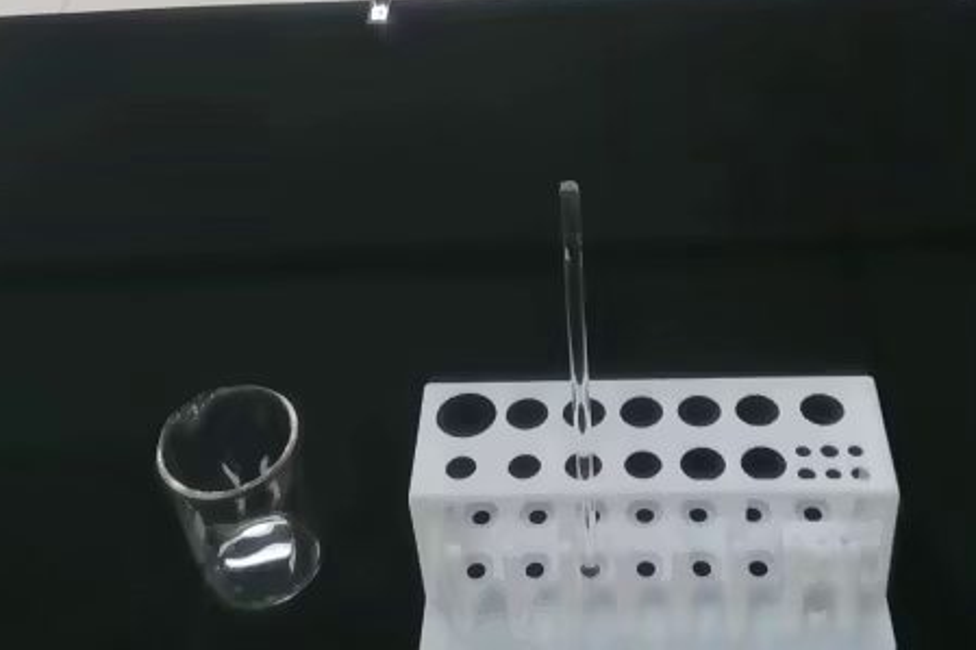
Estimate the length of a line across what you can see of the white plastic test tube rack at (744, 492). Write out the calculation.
Actual size ≈ 22.7 cm
Edge pixels: (411, 513), (896, 513)
Apparent size = 896 - 411 = 485 px
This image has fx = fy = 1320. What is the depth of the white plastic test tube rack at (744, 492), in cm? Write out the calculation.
Distance = focal length * actual size / apparent size = 1320 * 22.7 / 485 = 61.8 cm
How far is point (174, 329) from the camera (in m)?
0.843
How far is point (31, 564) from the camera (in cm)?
70.7
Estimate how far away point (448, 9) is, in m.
1.134
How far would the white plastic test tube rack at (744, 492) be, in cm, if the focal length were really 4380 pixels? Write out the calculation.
Distance = focal length * actual size / apparent size = 4380 * 22.7 / 485 = 205.0 cm
